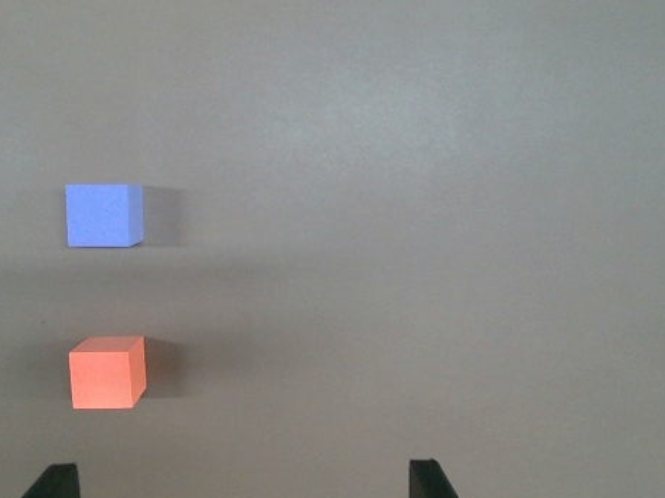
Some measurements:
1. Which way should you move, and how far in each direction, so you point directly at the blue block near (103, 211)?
left: 15.8 centimetres, up: 7.0 centimetres
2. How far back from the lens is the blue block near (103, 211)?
53.6 centimetres
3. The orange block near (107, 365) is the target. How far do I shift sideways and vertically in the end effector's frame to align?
left: 16.2 centimetres, down: 8.5 centimetres
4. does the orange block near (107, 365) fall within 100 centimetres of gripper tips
yes
